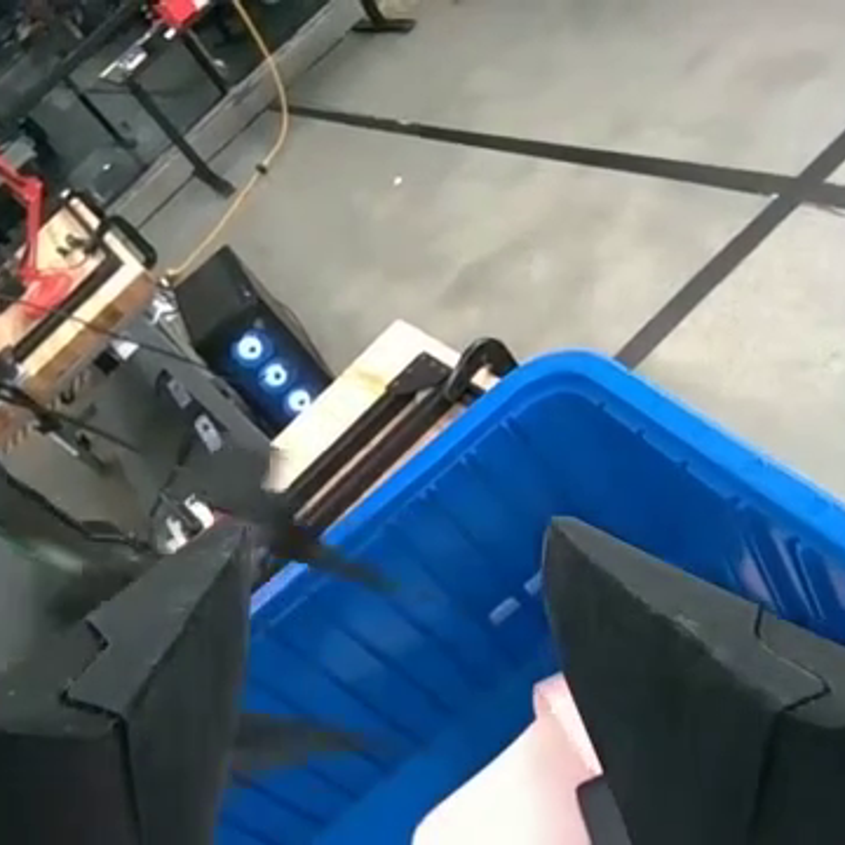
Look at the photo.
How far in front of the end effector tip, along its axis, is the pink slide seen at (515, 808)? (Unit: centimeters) About 21.9 cm
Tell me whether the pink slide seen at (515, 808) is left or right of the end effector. Right
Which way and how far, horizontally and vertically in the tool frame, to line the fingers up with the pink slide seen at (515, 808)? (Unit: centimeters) 8.5 cm right, 29.3 cm down
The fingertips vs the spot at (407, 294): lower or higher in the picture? Lower
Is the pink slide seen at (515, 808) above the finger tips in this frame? No
